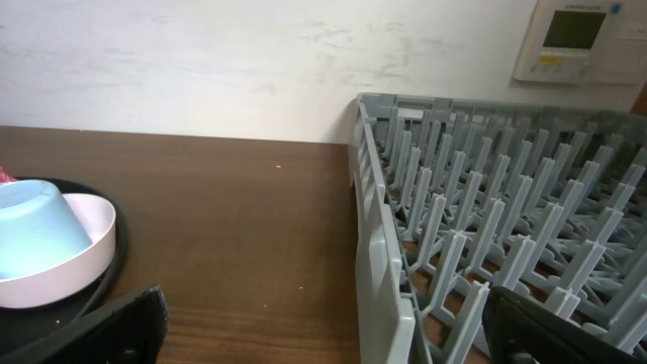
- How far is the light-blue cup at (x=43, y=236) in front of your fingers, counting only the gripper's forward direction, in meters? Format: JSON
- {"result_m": 0.149}
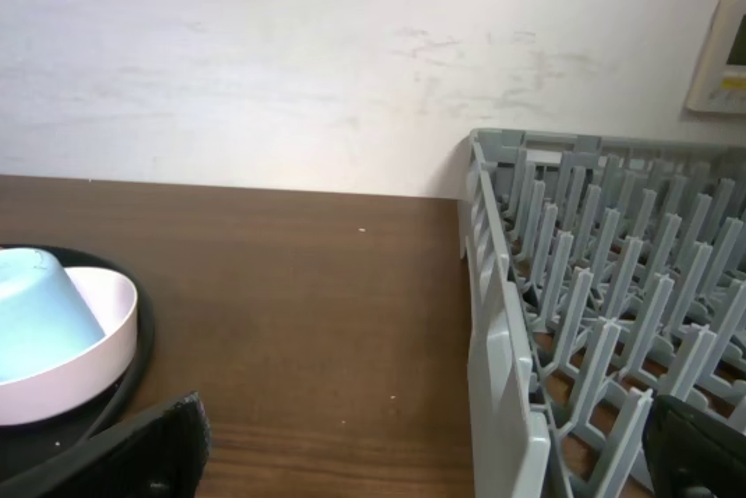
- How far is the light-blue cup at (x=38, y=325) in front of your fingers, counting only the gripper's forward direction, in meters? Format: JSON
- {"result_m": 0.149}
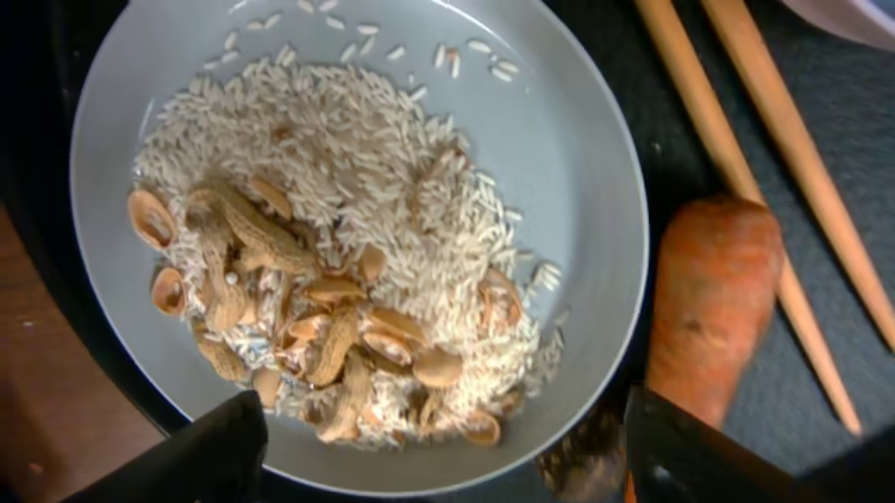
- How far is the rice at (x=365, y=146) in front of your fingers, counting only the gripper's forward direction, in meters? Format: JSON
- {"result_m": 0.072}
